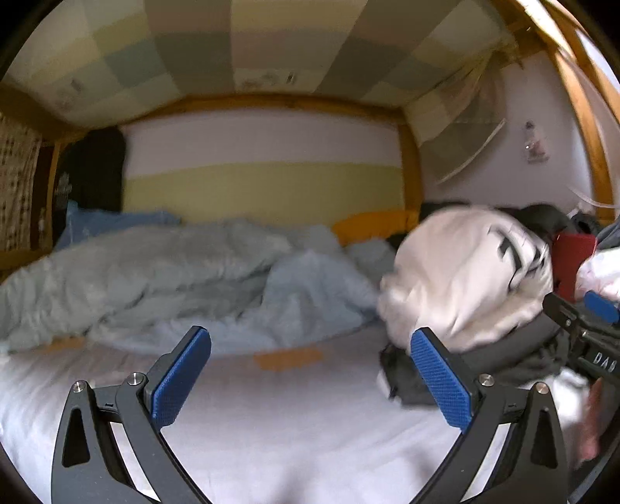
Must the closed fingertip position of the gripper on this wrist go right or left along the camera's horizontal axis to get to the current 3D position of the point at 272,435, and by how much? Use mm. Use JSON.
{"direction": "left", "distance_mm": 41}

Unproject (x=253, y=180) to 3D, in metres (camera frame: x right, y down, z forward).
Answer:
(-0.243, -0.349, 1.002)

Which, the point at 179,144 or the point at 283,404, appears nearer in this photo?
the point at 283,404

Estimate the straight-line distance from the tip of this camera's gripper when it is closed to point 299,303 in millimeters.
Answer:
412

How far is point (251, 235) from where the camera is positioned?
76.9cm

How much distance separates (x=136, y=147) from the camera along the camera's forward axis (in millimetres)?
832

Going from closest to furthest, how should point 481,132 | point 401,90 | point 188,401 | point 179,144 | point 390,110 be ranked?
point 188,401 < point 481,132 < point 401,90 < point 179,144 < point 390,110

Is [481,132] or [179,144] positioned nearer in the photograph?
[481,132]

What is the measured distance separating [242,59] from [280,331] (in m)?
0.84

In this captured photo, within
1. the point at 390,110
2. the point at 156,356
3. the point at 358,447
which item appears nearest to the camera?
the point at 358,447

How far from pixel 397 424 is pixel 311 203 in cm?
96.7

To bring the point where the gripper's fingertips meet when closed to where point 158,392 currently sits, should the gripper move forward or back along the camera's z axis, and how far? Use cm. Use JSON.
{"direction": "back", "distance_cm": 7.3}

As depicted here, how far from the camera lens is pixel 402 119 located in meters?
1.07

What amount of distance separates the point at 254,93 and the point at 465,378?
116.3cm

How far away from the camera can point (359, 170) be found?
1130mm

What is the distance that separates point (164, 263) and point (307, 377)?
1.607 ft

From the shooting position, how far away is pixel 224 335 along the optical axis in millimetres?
436

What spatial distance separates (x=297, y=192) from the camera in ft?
3.46

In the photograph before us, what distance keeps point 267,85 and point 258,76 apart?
8.8 cm

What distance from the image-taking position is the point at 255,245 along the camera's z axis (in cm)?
72.9

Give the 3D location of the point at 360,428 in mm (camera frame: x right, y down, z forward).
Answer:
(63, 202, 227)

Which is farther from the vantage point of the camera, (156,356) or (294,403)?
(156,356)

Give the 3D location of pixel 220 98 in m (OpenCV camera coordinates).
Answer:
(-0.406, -0.739, 0.862)

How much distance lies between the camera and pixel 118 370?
31.1 cm

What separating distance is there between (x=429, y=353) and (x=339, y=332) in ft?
1.43

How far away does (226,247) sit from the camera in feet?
2.37

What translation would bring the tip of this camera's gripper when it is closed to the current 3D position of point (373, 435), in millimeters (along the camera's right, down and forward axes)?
(75, 169, 82)
